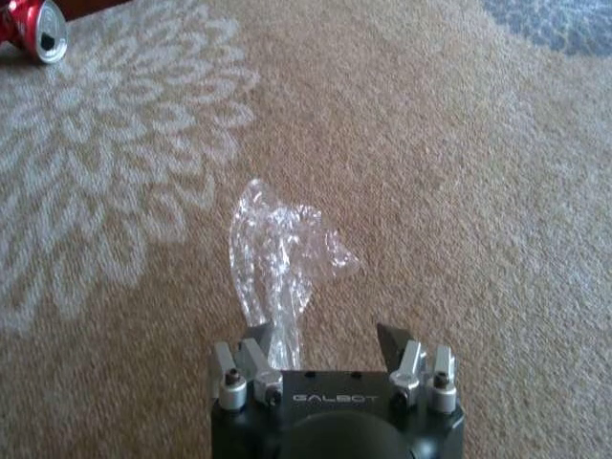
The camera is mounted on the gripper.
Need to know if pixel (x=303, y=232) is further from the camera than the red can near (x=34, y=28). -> no
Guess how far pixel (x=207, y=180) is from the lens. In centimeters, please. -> 32.4
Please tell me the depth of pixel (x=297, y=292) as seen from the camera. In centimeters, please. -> 26.6
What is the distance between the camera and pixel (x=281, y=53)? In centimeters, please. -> 43.1
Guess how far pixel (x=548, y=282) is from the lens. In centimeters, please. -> 28.8
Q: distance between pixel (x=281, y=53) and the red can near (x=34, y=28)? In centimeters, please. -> 28.9
